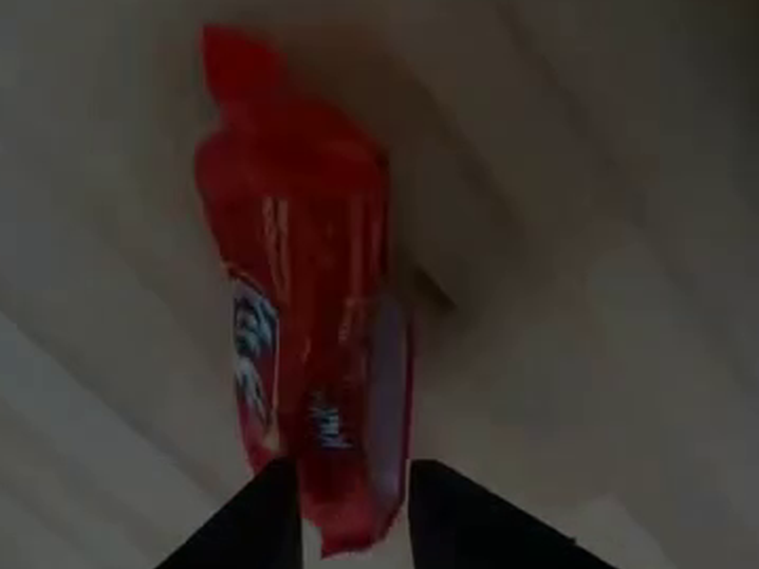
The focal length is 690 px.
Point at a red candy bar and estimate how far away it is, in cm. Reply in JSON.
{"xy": [290, 168], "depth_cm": 8.9}
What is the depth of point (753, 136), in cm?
8.7
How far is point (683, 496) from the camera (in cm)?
12.4
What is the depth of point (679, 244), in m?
0.097
